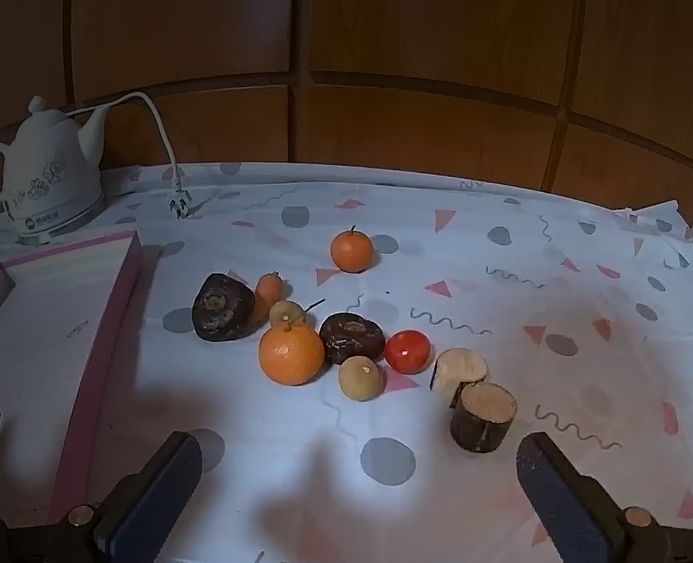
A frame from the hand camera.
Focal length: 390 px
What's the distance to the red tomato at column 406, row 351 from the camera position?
0.243 metres
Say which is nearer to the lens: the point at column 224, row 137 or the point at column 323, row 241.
the point at column 323, row 241
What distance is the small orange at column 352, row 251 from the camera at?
0.342 metres
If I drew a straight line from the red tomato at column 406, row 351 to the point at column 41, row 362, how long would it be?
0.275 metres
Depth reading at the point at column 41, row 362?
0.222 metres
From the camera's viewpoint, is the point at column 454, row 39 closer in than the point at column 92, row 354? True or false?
false
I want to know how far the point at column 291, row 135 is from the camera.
0.520 metres
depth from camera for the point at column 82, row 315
0.271 metres
